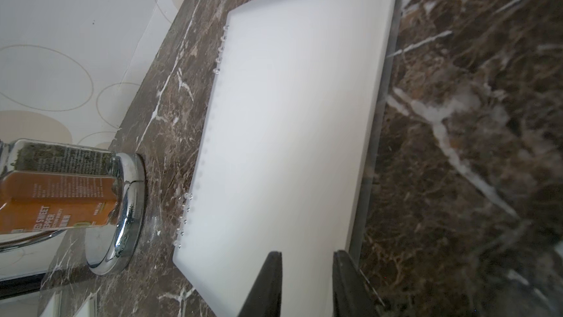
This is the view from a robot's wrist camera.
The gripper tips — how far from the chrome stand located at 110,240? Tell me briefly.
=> The gap is 28.6 centimetres.
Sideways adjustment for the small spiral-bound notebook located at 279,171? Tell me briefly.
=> It's 1.9 centimetres to the left.
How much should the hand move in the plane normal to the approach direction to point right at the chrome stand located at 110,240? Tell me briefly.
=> You'd move 22.9 centimetres to the left and 12.6 centimetres down.
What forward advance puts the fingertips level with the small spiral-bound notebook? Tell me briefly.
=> That'd be 6.3 centimetres.
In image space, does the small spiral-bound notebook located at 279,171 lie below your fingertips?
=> No.
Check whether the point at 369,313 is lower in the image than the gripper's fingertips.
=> Yes.
